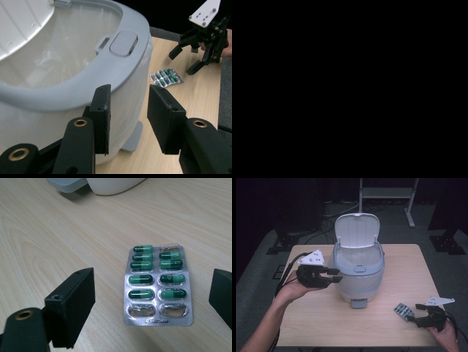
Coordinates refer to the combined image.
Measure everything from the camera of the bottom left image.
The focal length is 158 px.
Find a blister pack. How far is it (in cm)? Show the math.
Location: (157, 286)
Opposite edges: (124, 285), (190, 285)
Apparent size = 190 - 124 = 66 px
Real size ≈ 5.7 cm
Distance from the camera = focal length · real size / apparent size = 158 · 5.7 / 66 = 13.6 cm
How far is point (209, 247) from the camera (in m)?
0.162
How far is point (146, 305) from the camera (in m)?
0.133
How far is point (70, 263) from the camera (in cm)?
17.7
